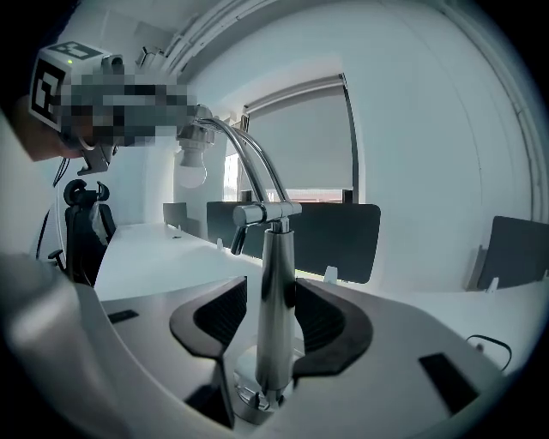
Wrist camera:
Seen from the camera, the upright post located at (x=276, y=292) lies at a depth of 8.9 cm.
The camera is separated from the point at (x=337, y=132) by 57.5 cm.
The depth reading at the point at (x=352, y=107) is 48.7 cm.
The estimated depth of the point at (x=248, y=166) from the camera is 9.2 cm.
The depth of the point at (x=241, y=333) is 21.3 cm.
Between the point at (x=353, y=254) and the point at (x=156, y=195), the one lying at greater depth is the point at (x=156, y=195).
